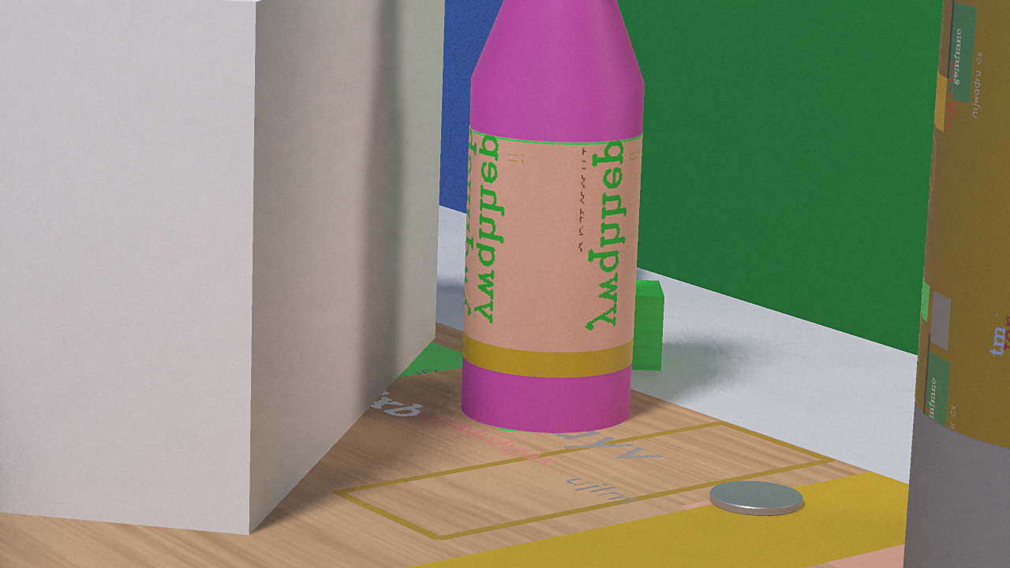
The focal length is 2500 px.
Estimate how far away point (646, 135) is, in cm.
122.8
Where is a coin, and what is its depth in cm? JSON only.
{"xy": [756, 498], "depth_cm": 59.6}
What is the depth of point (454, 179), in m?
3.723
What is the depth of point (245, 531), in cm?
56.2
